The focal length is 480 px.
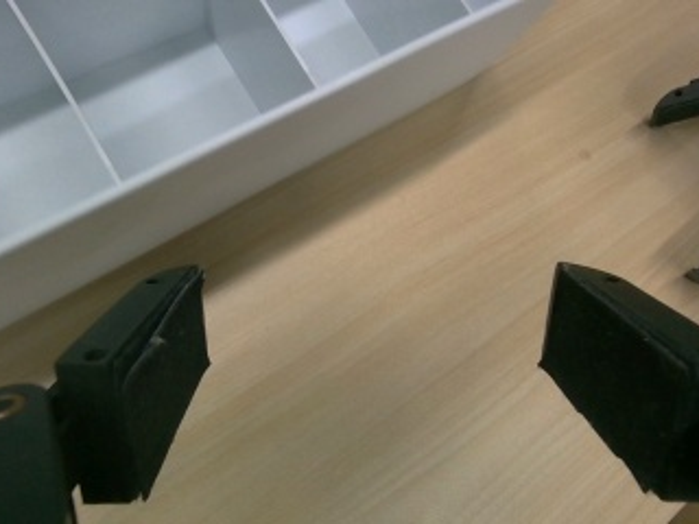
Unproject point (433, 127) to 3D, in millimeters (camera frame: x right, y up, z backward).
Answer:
(38, 60, -215)

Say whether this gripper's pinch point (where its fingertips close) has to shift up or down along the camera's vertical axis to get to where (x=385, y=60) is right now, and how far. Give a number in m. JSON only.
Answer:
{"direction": "up", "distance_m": 0.059}

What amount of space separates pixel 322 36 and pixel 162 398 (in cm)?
17.9

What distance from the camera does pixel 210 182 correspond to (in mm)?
128

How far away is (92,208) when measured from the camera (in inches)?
3.76

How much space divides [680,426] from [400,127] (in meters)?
0.17

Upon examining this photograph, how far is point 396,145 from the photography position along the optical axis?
0.21 m

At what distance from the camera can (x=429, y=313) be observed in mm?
198

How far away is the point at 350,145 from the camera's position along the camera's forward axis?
0.20 meters

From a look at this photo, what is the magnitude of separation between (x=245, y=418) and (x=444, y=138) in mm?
145

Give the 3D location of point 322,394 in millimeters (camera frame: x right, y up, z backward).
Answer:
(-11, -50, -180)

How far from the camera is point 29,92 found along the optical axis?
160mm

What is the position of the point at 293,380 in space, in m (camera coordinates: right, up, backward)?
(-0.021, -0.045, -0.178)

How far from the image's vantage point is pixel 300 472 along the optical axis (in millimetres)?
173

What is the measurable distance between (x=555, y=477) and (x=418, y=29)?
0.19 metres

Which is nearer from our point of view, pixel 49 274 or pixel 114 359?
pixel 114 359

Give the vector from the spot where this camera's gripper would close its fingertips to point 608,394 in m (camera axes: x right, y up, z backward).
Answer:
(0.039, -0.015, 0.033)

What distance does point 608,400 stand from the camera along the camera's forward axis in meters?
0.08

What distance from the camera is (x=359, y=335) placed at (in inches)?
7.40

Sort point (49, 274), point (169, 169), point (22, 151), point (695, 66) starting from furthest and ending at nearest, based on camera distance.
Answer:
point (695, 66) → point (22, 151) → point (49, 274) → point (169, 169)

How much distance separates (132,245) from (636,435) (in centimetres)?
13.4

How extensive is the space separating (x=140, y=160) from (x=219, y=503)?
5.03 inches

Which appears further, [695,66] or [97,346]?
[695,66]

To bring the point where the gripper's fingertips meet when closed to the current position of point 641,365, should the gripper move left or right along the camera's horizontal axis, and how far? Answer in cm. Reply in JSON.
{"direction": "right", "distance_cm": 3.9}

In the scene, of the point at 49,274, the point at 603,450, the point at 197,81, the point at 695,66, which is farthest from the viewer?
the point at 695,66

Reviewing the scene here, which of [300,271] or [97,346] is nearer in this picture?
[97,346]

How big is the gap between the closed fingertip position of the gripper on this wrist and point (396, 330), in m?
0.08
